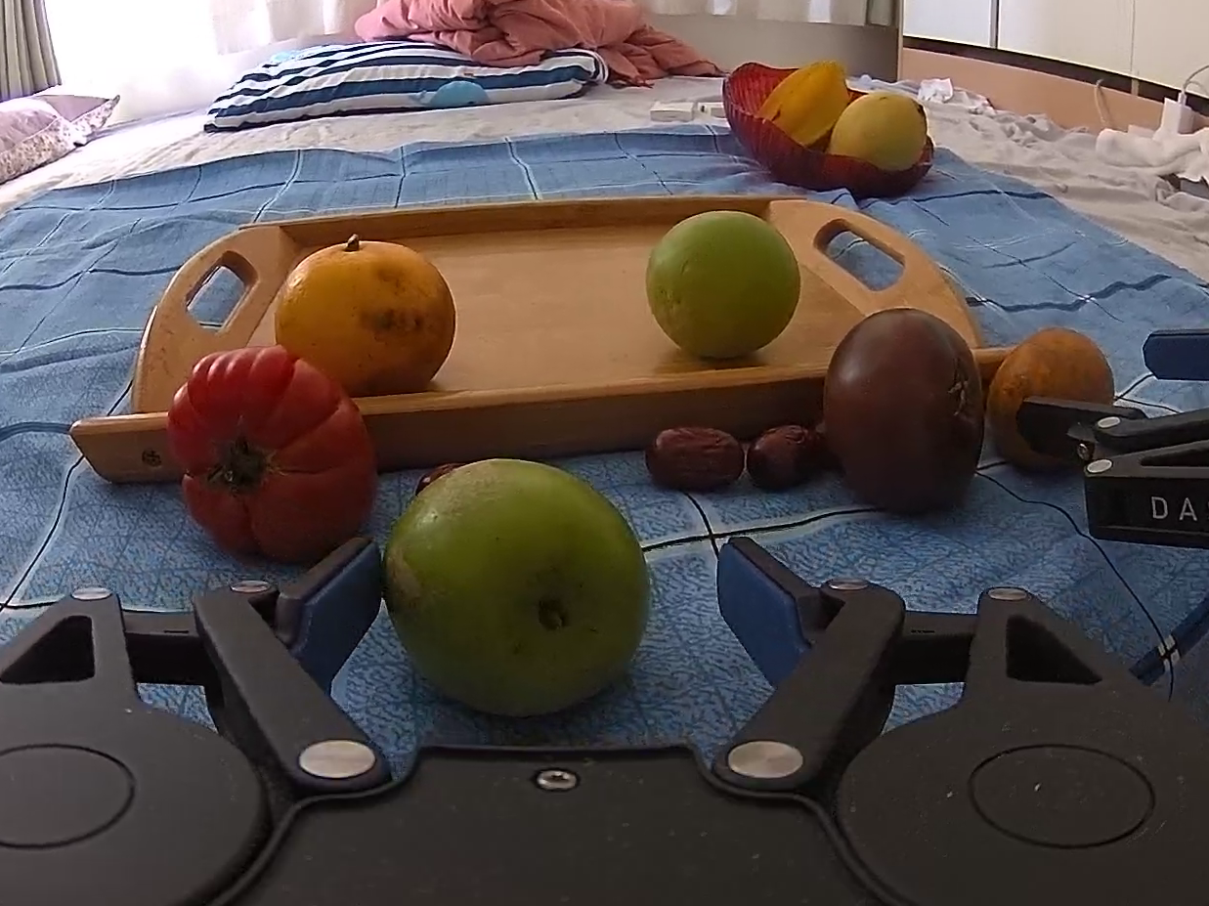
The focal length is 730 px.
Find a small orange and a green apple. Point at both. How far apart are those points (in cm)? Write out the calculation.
Small orange: at (1049, 382), depth ~ 20.7 cm
Green apple: at (723, 284), depth ~ 26.8 cm
Gap in the image plane ~ 11.0 cm
Depth gap = 26.8 - 20.7 = 6.1 cm
Distance = sqrt(gap in the image plane**2 + depth gap**2) = sqrt(11.0**2 + 6.1**2) = 12.6 cm
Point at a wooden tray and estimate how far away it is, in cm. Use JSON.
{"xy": [560, 304], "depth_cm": 34.7}
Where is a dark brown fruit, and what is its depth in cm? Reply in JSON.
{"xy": [902, 407], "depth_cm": 19.4}
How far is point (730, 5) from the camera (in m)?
1.665
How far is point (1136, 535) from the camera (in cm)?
12.7
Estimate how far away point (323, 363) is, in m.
0.237
